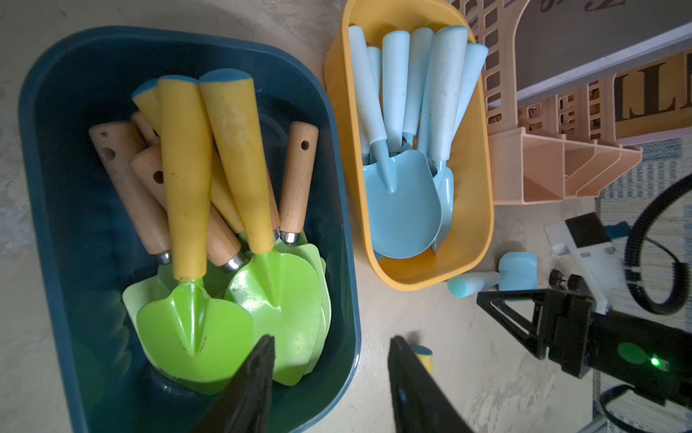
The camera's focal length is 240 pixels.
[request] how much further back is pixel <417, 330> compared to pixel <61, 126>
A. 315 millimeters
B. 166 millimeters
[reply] B. 166 millimeters
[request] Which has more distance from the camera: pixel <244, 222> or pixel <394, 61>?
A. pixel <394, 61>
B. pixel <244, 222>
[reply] A. pixel <394, 61>
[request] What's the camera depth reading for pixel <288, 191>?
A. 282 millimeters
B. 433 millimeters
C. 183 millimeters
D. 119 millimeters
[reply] C. 183 millimeters
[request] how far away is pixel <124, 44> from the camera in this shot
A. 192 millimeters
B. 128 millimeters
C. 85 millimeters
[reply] B. 128 millimeters
